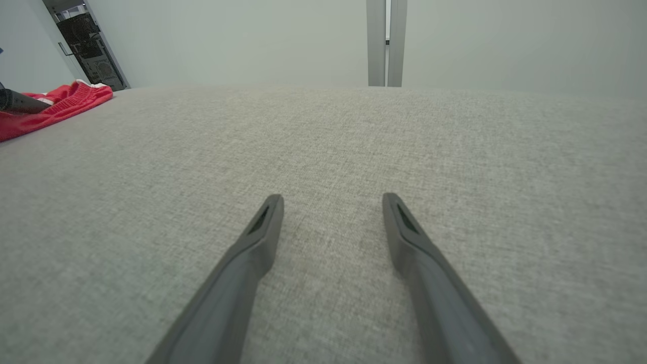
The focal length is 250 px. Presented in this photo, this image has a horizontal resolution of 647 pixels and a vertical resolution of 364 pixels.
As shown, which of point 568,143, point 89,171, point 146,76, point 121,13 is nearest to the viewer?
point 568,143

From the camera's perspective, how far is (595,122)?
0.146 meters

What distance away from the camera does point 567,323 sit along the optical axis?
6.8 centimetres

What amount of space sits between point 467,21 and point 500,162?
0.455 meters

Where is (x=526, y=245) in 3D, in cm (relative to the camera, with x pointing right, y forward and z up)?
(7.3, 8.8, -2.3)

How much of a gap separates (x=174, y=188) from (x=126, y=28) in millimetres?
1010

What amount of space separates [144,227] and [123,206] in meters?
0.031

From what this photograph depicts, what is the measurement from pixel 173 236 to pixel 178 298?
33mm

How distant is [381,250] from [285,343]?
0.145ft

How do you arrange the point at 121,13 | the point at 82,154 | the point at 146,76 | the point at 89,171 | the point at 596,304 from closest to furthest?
the point at 596,304
the point at 89,171
the point at 82,154
the point at 121,13
the point at 146,76

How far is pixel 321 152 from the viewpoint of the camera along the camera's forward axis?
154 millimetres

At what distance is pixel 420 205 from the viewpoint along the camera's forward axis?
10.8 cm

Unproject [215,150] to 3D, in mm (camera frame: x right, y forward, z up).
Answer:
(-76, 174, 21)

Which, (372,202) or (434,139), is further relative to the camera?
(434,139)

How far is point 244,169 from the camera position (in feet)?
0.488

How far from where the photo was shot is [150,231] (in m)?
0.116

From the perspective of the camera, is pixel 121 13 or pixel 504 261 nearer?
pixel 504 261

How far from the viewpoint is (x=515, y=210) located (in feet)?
0.330

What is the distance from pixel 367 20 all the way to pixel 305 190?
0.518m

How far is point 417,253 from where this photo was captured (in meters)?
0.076

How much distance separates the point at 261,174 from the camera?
5.60 inches

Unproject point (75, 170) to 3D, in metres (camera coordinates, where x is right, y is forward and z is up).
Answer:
(-0.188, 0.180, 0.007)

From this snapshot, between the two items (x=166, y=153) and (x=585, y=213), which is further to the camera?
(x=166, y=153)
